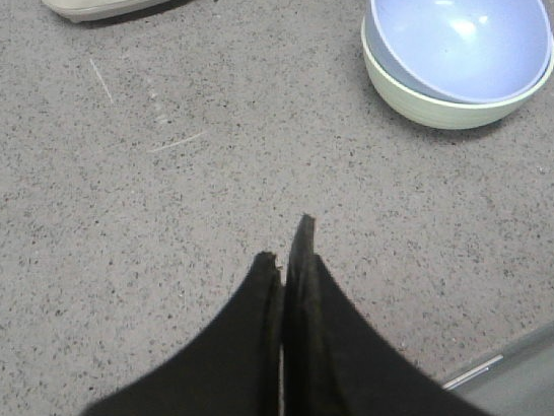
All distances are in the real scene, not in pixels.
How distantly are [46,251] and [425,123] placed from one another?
26.7 cm

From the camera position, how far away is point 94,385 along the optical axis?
0.290 metres

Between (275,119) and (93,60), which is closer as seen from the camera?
(275,119)

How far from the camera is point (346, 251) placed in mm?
323

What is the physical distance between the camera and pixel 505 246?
320 mm

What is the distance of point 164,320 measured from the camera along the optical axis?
30.6cm

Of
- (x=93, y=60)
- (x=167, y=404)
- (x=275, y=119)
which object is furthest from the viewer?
(x=93, y=60)

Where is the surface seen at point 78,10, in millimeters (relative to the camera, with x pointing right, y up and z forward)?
(-163, 163, 409)

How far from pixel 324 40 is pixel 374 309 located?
9.38 inches

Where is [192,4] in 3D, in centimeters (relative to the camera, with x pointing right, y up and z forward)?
(-7.7, 18.6, 44.8)

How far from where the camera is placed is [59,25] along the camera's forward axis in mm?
439

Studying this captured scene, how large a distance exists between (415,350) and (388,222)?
83 mm

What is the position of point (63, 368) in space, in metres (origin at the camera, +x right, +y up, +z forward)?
(-0.121, -0.091, 0.295)

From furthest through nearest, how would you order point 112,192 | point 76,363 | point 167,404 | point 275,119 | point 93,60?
point 93,60 → point 275,119 → point 112,192 → point 76,363 → point 167,404

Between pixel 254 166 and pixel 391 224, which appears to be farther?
pixel 254 166

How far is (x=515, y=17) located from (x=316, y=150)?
0.582ft

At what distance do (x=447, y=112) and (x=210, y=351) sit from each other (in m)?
0.281

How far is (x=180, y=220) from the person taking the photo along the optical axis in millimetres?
338

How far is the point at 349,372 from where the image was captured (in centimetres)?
7.1

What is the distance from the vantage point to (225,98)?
39.1 centimetres

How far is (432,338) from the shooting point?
0.294m

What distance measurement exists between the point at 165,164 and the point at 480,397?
0.814 feet

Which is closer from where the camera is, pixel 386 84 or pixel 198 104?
pixel 386 84
